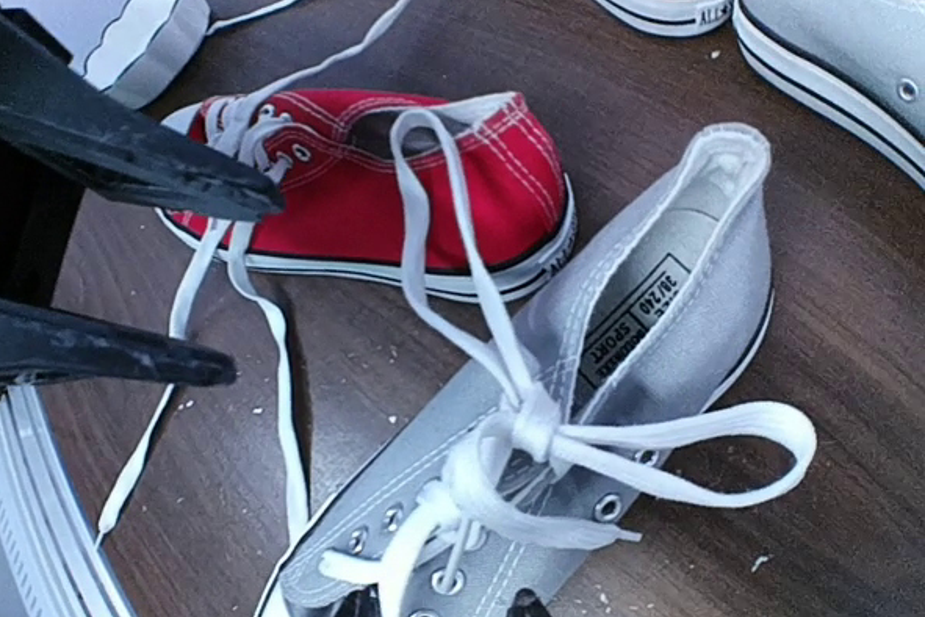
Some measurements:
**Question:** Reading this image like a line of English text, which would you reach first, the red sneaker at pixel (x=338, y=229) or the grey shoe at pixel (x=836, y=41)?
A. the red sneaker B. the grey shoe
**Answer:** A

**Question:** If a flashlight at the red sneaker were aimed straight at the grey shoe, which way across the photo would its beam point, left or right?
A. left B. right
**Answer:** B

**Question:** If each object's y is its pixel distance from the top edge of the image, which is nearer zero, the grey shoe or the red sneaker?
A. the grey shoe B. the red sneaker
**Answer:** A

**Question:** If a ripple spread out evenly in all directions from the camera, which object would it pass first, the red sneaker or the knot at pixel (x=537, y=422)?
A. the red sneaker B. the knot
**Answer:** B

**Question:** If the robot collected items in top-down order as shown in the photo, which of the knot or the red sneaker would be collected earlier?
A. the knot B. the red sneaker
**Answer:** B

